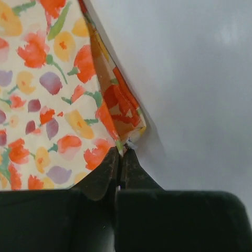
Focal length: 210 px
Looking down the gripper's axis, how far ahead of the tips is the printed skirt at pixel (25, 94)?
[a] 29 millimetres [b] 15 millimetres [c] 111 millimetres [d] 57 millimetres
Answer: d
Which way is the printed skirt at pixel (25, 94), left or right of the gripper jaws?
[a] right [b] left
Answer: b
